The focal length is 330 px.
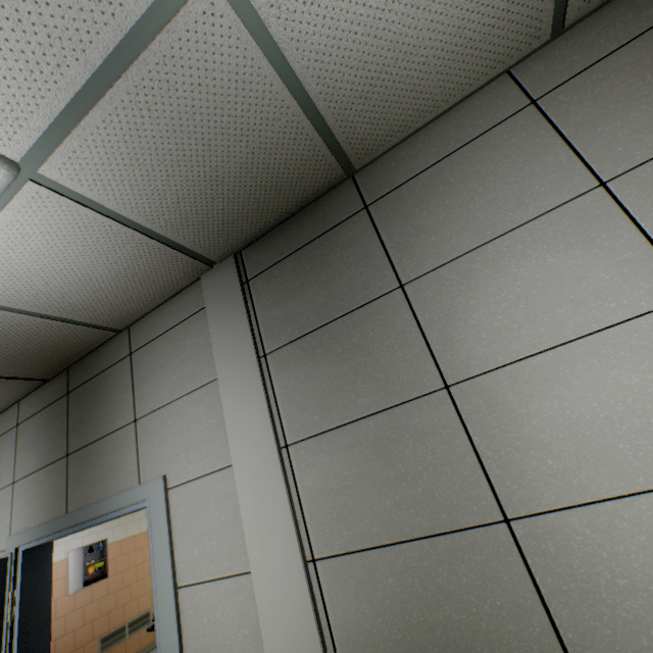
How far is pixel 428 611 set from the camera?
1184mm

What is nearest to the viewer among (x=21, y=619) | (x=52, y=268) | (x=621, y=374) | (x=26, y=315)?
(x=621, y=374)

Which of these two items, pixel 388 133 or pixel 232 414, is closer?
pixel 388 133

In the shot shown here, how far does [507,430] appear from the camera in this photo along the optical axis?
1.19m

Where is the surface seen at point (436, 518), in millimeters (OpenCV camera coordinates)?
(415, 727, 1234)

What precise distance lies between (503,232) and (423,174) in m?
0.48

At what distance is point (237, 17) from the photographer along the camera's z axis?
1028 mm

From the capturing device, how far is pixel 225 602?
1576 mm

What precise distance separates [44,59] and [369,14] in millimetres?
1045

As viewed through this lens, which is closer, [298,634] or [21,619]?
[298,634]

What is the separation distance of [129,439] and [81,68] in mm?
2009

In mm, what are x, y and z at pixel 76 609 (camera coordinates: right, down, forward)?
(-3932, 4444, 5125)

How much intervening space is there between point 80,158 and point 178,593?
2108 millimetres

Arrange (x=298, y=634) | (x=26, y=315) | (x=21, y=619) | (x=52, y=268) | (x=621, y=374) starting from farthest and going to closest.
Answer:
(x=21, y=619) → (x=26, y=315) → (x=52, y=268) → (x=298, y=634) → (x=621, y=374)

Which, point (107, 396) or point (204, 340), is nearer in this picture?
point (204, 340)

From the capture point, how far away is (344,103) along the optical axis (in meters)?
1.38

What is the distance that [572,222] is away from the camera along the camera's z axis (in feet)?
4.04

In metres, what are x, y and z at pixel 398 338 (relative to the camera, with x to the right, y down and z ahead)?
(0.32, 0.05, 1.45)

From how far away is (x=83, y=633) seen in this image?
5.08 m

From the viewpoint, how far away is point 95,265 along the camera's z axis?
178cm

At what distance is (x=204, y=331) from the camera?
2.05m

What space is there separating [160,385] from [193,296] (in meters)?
0.62

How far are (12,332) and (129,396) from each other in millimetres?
795
